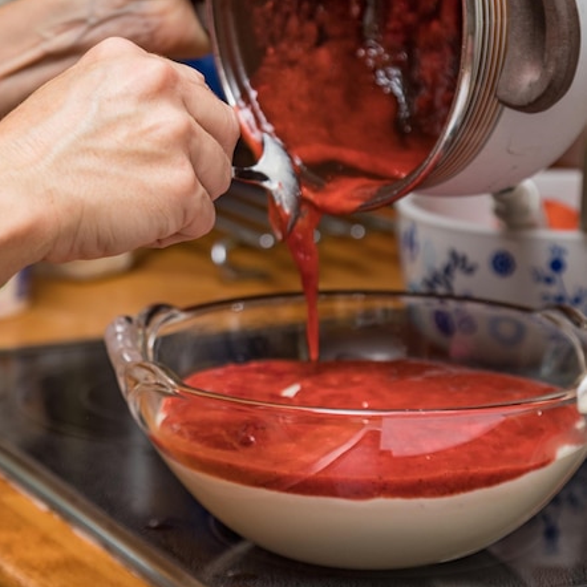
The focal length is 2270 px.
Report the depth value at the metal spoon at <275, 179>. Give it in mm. approx. 1125 millimeters
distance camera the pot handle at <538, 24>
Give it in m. approx. 1.046 meters
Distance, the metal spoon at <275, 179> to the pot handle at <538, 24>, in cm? approx. 15.9 centimeters
